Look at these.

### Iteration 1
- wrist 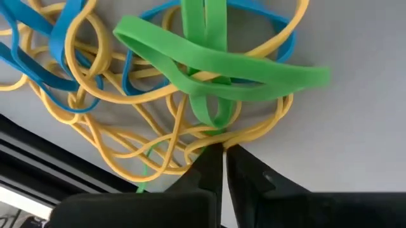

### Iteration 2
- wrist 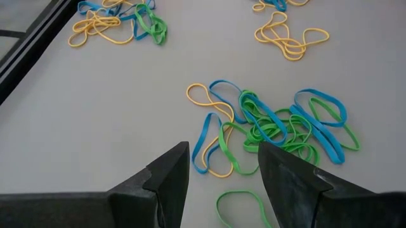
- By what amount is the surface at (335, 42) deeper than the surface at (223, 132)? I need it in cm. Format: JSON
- {"answer_cm": 7.2}
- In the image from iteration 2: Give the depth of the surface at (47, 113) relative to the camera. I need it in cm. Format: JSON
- {"answer_cm": 27.2}
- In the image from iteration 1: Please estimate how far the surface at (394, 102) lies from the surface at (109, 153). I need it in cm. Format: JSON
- {"answer_cm": 13.5}
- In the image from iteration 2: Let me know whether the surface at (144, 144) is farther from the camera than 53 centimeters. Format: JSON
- {"answer": false}
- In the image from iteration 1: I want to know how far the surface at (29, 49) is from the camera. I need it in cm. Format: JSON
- {"answer_cm": 9.0}
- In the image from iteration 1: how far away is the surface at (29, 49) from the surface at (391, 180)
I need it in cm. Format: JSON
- {"answer_cm": 18.4}
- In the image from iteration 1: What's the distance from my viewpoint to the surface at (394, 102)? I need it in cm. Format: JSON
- {"answer_cm": 8.0}
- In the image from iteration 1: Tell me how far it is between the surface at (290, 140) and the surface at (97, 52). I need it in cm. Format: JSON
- {"answer_cm": 9.7}
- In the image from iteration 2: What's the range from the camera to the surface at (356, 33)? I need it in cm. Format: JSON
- {"answer_cm": 32.8}
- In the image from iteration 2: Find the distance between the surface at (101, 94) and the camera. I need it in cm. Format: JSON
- {"answer_cm": 28.5}
